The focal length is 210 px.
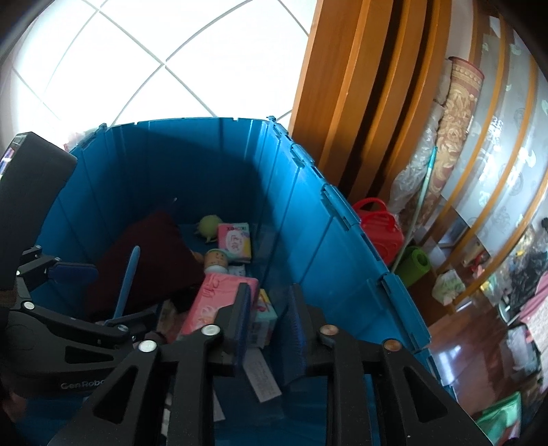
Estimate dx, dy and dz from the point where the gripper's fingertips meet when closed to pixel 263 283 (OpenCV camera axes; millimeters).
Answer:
(-15, 56, 255)

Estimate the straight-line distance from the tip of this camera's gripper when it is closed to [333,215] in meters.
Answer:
0.103

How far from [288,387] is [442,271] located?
1.022 metres

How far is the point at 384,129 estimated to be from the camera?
561mm

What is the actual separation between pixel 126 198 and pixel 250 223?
318mm

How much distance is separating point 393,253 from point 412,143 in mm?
419

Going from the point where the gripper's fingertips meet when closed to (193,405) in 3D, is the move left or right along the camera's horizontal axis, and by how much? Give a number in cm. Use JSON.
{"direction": "left", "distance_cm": 2.1}

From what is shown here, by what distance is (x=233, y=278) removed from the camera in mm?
304

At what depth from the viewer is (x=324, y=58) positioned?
421 millimetres

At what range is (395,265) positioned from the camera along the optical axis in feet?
3.098

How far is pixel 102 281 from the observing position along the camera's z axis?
0.722 ft

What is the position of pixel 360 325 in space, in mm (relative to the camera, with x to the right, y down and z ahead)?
(71, 73, 146)

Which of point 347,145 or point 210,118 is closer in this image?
point 210,118

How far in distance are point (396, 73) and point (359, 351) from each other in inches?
28.58

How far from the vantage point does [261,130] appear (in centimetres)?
42.5

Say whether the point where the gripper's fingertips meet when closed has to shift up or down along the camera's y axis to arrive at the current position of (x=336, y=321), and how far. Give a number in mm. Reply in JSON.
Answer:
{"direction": "down", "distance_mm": 44}

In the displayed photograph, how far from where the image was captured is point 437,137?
61.7 centimetres

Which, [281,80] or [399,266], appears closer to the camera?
[281,80]

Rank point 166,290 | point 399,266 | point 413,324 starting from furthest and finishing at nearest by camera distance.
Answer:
point 399,266 → point 166,290 → point 413,324

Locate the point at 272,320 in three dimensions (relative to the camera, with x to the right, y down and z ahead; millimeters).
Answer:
(2, 134, 306)

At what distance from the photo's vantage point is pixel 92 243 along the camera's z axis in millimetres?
280

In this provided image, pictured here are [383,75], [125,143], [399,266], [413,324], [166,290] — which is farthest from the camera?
[399,266]

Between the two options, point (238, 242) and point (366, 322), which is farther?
point (238, 242)

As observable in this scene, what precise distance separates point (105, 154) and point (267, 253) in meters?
0.394

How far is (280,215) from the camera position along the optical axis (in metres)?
0.320

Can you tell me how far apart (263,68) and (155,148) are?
414 millimetres

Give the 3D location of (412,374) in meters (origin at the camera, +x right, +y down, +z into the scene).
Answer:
(0.047, 0.047, 0.047)
